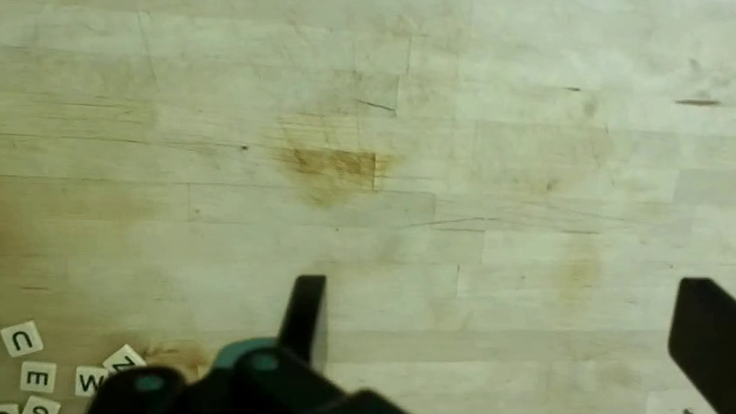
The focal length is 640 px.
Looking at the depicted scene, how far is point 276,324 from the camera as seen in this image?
40.7cm

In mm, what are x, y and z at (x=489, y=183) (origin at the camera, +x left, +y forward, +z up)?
(-76, 407, 15)

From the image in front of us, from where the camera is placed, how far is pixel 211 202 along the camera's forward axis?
0.38 meters

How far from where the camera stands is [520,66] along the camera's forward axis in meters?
0.39

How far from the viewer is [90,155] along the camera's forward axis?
366 mm

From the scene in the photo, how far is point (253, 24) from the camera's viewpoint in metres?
0.36

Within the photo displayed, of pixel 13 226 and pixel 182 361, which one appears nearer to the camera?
pixel 13 226

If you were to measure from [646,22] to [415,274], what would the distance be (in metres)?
0.21

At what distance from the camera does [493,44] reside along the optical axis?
38.7cm

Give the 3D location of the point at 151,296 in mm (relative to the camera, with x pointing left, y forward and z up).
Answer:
(131, 390, -54)

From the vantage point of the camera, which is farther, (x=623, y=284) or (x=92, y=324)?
(x=623, y=284)

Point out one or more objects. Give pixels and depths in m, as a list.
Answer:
- letter blocks (39, 377): 0.388 m

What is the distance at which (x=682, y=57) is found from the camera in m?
0.41

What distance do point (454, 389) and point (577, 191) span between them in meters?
0.16

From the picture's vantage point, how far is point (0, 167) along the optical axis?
1.181ft

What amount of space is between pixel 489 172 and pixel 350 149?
0.09m

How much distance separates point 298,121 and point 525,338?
213 mm

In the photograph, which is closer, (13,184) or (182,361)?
(13,184)
